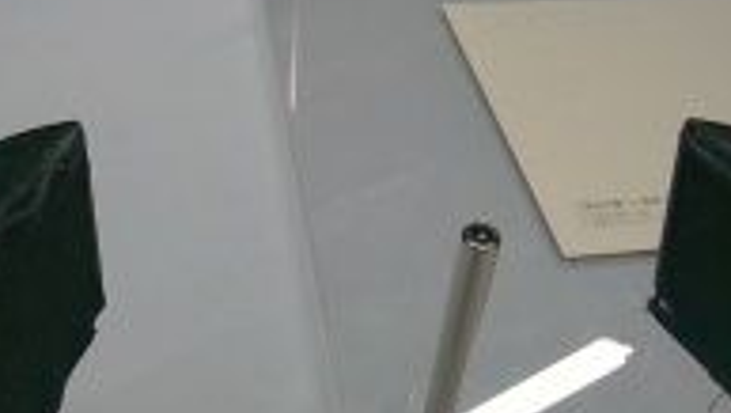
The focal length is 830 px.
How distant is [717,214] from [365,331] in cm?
10.9

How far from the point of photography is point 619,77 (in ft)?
0.928

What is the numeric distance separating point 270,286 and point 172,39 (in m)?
0.125

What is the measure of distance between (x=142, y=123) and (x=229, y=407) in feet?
0.358

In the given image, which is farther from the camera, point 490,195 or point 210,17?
point 210,17

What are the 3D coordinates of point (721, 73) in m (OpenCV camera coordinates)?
(0.122, -0.046, 0.288)

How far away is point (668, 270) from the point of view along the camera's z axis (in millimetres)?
106

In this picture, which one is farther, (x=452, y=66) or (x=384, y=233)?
(x=452, y=66)

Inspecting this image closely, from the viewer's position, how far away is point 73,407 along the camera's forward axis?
0.569ft

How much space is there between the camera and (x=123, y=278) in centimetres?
20.2

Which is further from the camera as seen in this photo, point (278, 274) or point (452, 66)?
point (452, 66)

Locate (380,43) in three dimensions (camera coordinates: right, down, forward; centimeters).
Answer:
(0.5, -5.7, 29.2)

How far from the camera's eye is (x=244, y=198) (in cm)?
22.6

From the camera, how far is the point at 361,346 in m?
0.190

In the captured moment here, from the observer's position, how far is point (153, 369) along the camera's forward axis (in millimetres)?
182

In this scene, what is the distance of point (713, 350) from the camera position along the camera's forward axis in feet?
0.322

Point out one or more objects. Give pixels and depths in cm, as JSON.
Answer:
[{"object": "thin pin", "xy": [452, 377], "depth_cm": 14.2}]

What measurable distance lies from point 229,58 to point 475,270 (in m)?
0.179
